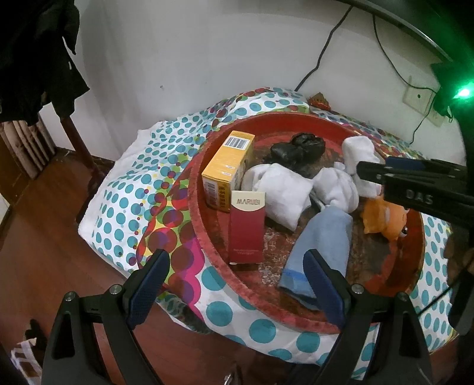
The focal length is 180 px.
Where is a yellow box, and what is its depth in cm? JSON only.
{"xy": [228, 168], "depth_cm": 17.5}
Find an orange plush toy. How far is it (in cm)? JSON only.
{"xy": [384, 219], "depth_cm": 15.4}
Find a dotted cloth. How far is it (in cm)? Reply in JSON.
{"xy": [133, 189], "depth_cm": 35.1}
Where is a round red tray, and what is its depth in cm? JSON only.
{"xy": [204, 237], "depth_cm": 14.6}
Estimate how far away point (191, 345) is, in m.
0.55
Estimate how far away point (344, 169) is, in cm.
20.9
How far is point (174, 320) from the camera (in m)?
0.59
